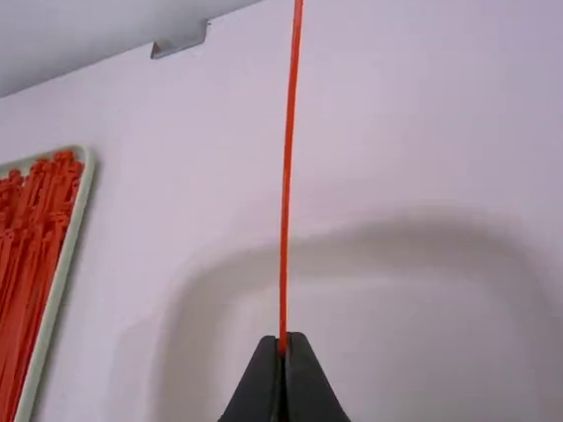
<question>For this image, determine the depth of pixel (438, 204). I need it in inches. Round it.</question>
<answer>Around 9 inches</answer>
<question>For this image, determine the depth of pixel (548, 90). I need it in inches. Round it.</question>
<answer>Around 9 inches</answer>
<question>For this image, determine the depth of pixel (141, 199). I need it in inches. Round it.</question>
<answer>Around 12 inches</answer>
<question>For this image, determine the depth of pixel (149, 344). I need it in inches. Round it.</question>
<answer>Around 8 inches</answer>
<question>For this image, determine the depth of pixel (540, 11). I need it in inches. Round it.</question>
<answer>Around 10 inches</answer>
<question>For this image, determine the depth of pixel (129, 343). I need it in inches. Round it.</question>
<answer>Around 8 inches</answer>
